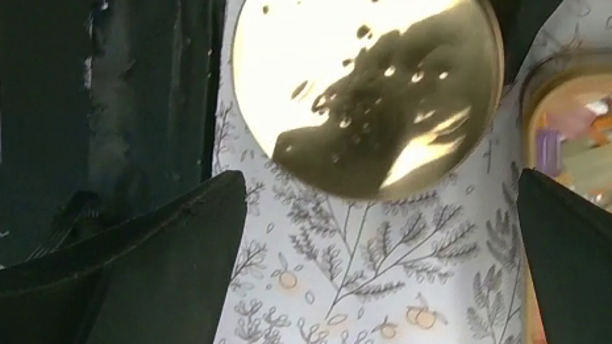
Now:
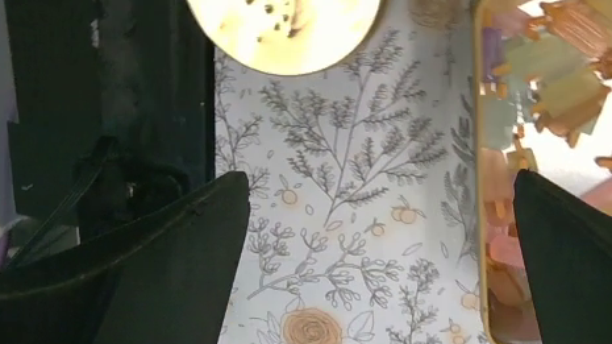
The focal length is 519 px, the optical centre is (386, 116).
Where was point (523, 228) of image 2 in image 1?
on the gripper
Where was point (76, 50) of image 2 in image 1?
[68, 89]
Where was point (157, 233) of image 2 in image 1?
on the gripper
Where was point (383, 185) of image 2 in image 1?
[399, 279]
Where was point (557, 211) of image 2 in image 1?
on the gripper
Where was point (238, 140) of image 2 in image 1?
hidden
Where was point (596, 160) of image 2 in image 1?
out of view
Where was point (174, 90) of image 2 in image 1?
[169, 143]
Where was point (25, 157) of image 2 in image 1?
[4, 201]
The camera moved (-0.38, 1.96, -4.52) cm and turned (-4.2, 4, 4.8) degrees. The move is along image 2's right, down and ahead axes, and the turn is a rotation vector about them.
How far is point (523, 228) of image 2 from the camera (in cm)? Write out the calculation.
Same point in image 1: it moves with the camera, so can't triangulate
Estimated depth ≈ 13.9 cm
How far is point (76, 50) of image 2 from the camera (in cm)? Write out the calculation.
Same point in image 1: (68, 89)
Lens distortion: small
Without the rotation = (68, 89) rotated by (4.2, -4, -4.8) degrees = (11, 78)
Parallax in x = 11 − 76 = -65 px
Pixels from centre = 11 − 386 = -375 px
Depth = (focal length × move right − pixels from centre × move ahead) / parallax = (519 × (-0.38) − (-375) × (-4.52)) / (-65) = (-197.22 − 1695) / (-65) = -1892.22 / (-65) = 29.1 cm
